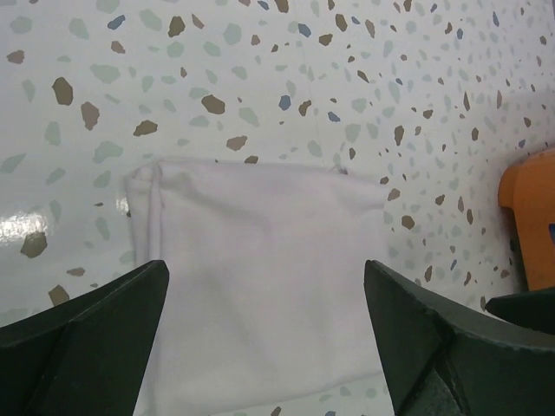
### I'd like the distance from the camera to the white cloth near (264, 246).
[A] 67.5 cm
[B] 6.6 cm
[C] 14.4 cm
[D] 31.2 cm
[D] 31.2 cm

